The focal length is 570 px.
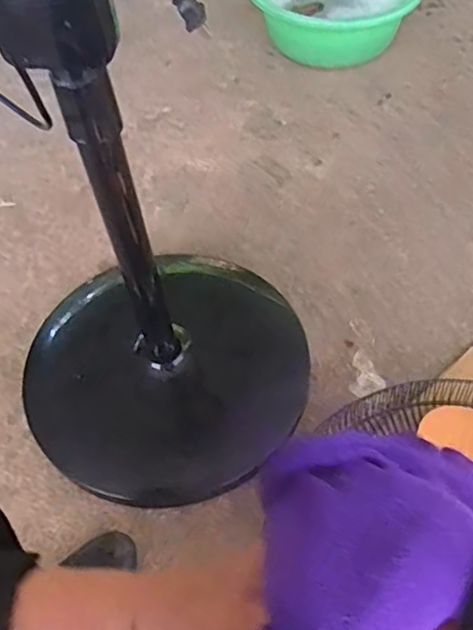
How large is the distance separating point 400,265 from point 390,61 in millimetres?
606

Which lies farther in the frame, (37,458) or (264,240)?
(264,240)

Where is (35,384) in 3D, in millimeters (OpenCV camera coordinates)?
(-339, 119, 985)

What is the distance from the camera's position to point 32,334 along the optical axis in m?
0.975

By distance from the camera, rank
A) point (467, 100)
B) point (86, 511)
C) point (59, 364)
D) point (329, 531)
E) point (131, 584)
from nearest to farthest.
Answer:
point (329, 531) → point (131, 584) → point (86, 511) → point (59, 364) → point (467, 100)

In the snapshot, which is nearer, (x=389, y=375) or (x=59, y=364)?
(x=389, y=375)

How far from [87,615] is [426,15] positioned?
1.602 m

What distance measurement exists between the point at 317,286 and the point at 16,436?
20.99 inches

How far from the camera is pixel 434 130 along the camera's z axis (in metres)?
1.200

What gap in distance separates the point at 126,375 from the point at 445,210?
659 mm

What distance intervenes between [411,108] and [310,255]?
461 millimetres

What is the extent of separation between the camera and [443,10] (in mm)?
1483

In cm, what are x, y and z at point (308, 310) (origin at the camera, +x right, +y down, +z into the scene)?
(12.0, -0.6, 95.5)

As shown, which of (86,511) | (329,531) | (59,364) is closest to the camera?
(329,531)

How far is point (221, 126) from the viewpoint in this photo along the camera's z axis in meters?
1.250

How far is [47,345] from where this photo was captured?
0.983 m

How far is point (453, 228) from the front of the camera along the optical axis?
1033 mm

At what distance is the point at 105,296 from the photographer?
1016 millimetres

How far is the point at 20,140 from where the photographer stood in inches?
49.81

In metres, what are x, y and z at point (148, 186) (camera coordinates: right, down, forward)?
(-0.169, -0.245, 1.144)

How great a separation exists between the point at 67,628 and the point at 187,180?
100.6 cm

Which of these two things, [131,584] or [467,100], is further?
[467,100]

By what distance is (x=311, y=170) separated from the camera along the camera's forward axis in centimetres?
115.8
